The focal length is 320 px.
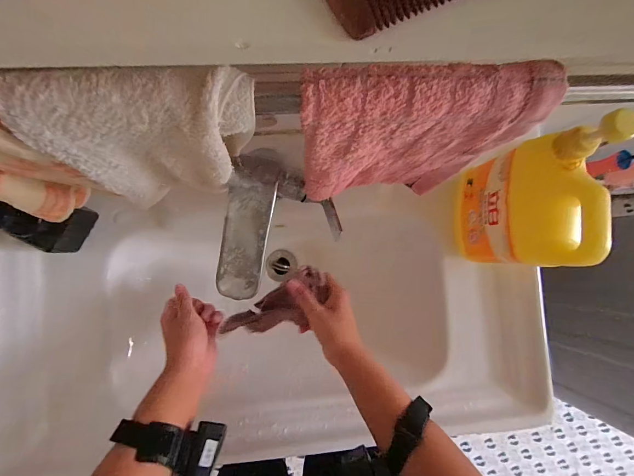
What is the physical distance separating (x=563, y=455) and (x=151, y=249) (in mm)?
1561

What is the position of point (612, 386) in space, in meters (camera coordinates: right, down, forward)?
(0.826, 0.414, 0.881)

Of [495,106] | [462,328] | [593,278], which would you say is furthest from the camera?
[593,278]

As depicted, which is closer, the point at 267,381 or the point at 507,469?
the point at 267,381

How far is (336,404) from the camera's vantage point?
480 millimetres

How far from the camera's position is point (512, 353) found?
495 mm

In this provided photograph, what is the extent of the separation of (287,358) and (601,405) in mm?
1013

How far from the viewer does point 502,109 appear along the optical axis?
20.7cm

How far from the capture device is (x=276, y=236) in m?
0.605

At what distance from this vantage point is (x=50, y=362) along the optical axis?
0.458 meters

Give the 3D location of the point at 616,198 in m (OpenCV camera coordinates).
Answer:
(1.223, -0.160, 1.291)

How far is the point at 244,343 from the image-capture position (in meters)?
0.561

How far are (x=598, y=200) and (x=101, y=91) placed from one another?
40.7cm

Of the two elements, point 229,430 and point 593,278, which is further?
point 593,278

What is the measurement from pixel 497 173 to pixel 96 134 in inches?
16.52

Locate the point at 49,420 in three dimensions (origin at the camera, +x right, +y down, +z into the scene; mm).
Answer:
(-380, 260, 449)

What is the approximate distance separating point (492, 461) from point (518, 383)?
973mm

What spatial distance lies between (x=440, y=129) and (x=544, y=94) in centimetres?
6.3

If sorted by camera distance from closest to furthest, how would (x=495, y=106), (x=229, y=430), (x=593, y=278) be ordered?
(x=495, y=106), (x=229, y=430), (x=593, y=278)

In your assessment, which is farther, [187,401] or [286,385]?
[286,385]

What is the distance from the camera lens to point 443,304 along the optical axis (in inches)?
20.63

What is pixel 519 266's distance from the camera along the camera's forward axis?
50.3cm

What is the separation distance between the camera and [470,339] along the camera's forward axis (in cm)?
51.0
